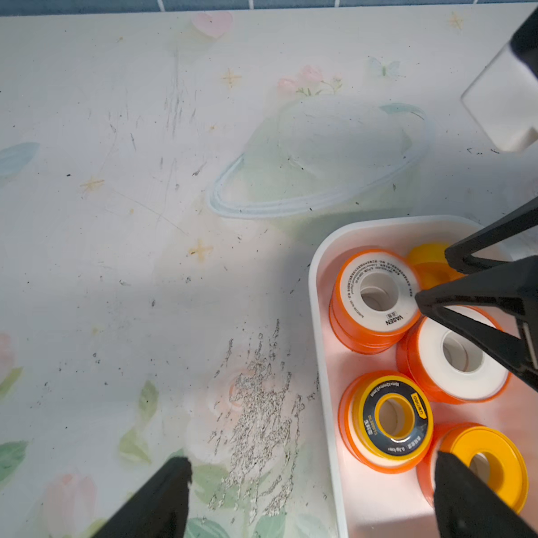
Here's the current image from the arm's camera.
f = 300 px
**Question:** keeping the gripper still, which horizontal direction in the frame should the plain white-faced orange roll at (372,305) go to line up with it?
**Answer:** left

**Question:** Advancing 10 cm: do the gripper fingertips stop short of the plain white-faced orange roll at (372,305)? Answer yes or no.
**Answer:** yes

**Question:** In the image, does the printed orange roll at (384,408) appear to the left of the gripper? Answer yes or no.
**Answer:** no

**Question:** Measured from the printed orange roll at (384,408), is the plain white-faced orange roll at (372,305) up or down in the camera frame?
**Answer:** up

**Question:** Is it true that advancing the gripper 7 cm would make its fingertips overshoot the printed orange roll at (384,408)? Answer yes or no.
**Answer:** no

